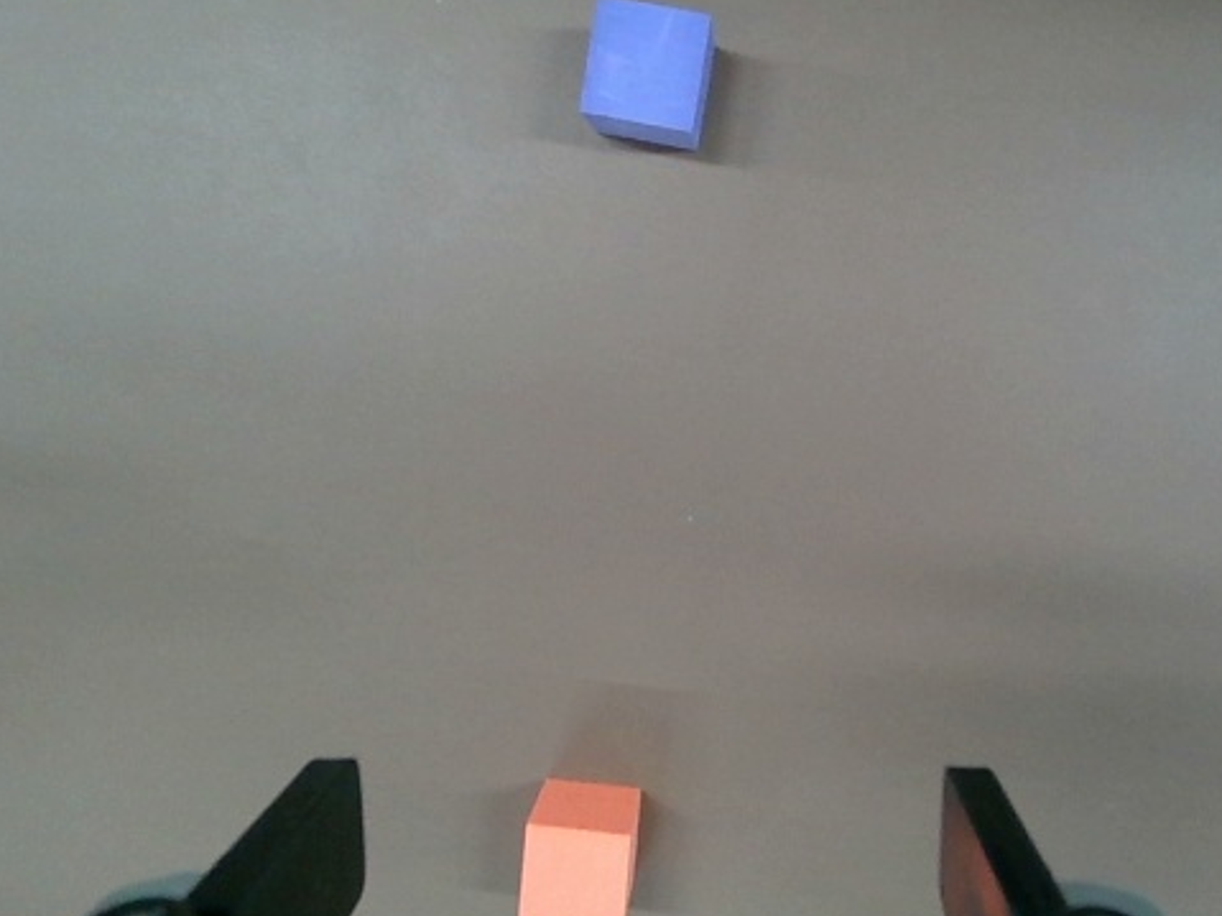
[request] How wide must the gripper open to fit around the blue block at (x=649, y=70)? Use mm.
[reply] In reality, the blue block at (x=649, y=70) is 64mm wide.
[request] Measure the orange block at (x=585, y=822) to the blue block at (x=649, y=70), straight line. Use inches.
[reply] A straight line from the orange block at (x=585, y=822) to the blue block at (x=649, y=70) would be 16.7in long.
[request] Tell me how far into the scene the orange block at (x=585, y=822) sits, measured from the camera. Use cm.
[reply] Relative to the camera, the orange block at (x=585, y=822) sits at a depth of 57.5cm.
